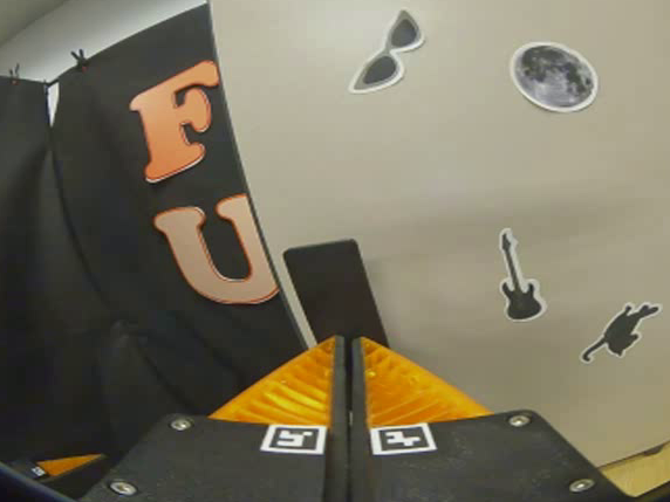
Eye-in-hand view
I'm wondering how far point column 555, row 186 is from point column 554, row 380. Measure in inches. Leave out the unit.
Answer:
5.3
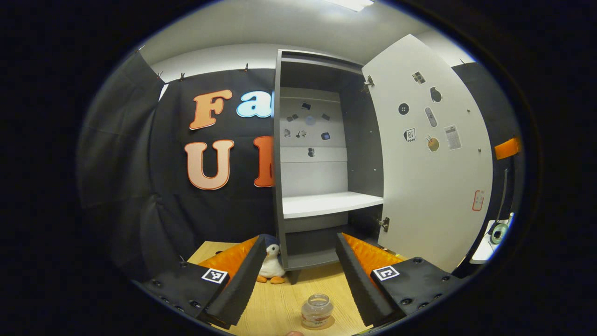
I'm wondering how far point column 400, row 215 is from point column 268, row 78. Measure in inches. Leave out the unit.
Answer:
47.5
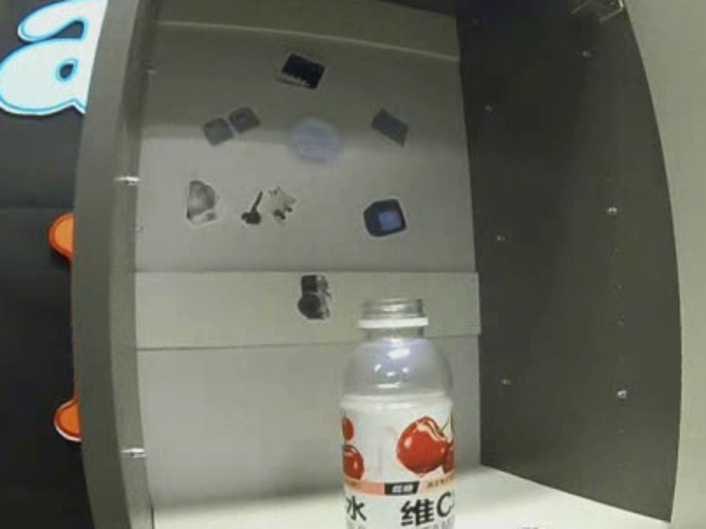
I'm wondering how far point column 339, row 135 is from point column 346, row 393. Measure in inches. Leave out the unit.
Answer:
15.0
